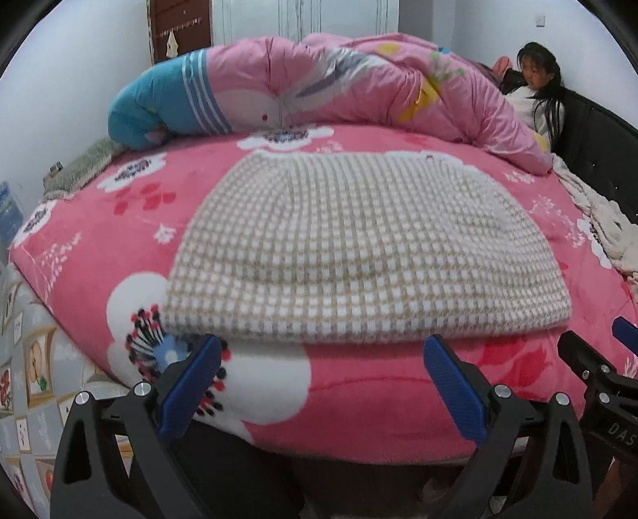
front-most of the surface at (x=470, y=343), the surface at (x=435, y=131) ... surface at (x=470, y=343)
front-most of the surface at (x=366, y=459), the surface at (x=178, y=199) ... surface at (x=366, y=459)
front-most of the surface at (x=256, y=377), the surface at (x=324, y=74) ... surface at (x=256, y=377)
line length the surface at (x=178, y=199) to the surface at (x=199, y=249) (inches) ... 8
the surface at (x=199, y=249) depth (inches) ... 9
